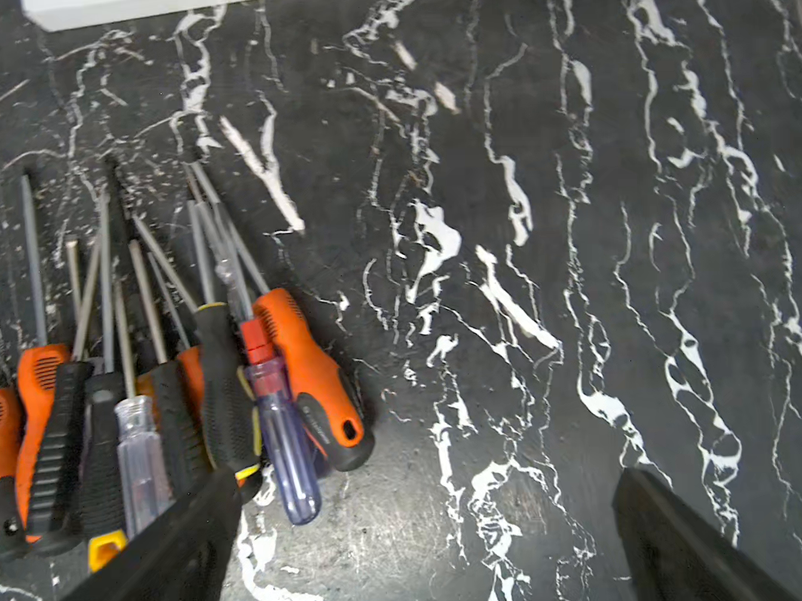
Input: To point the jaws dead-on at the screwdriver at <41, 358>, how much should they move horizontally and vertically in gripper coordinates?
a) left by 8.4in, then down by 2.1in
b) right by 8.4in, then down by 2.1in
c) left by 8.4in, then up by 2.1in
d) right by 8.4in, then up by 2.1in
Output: a
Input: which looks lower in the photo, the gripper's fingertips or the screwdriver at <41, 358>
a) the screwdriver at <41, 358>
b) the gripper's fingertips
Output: b
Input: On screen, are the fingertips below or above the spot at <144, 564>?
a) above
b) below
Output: a
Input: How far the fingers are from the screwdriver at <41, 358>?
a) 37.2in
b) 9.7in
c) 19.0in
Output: b
